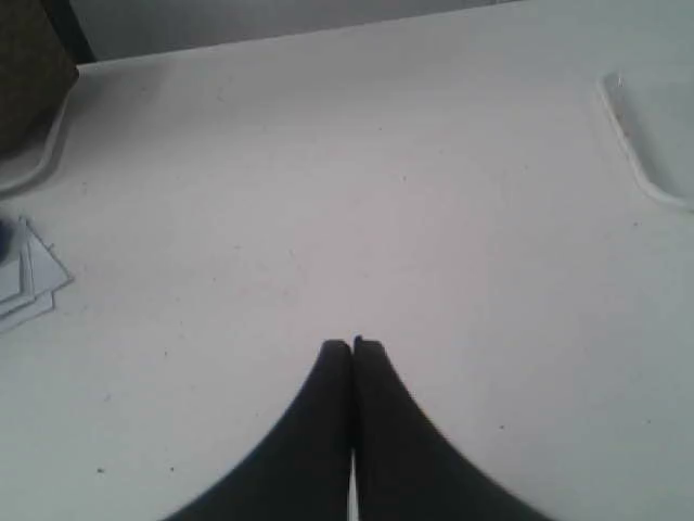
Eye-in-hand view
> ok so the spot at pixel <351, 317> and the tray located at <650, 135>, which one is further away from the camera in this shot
The tray located at <650, 135>.
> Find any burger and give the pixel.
Not in view.
